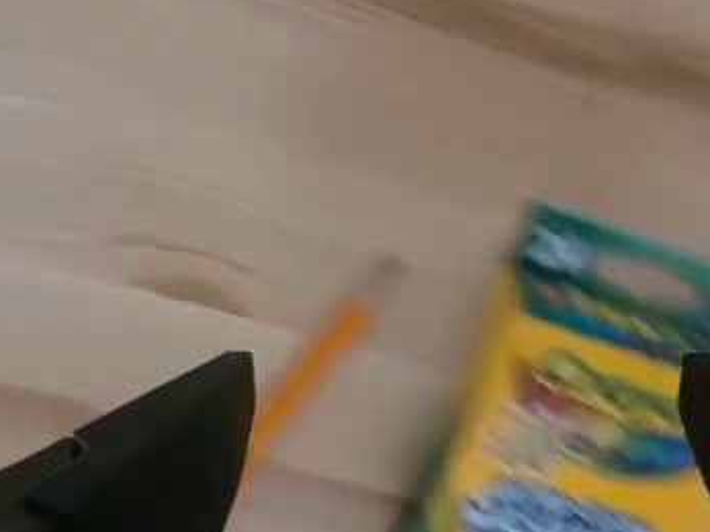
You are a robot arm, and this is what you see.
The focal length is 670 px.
Looking down the gripper's axis, how far ahead of the tips is the box at pixel (584, 445)? (Unit: cm) Roughly is fine. Number only.
Answer:
3
left/right distance from the fingertips to the box at pixel (584, 445)
(Unit: cm) Roughly is fine. Number only. Positive means right.
Answer:
3
how much up/down does the arm need to go, in the gripper's frame, to face the box at pixel (584, 445) straight on
(Unit: cm) Roughly is fine. Number only. Count up as positive.
Answer:
-4
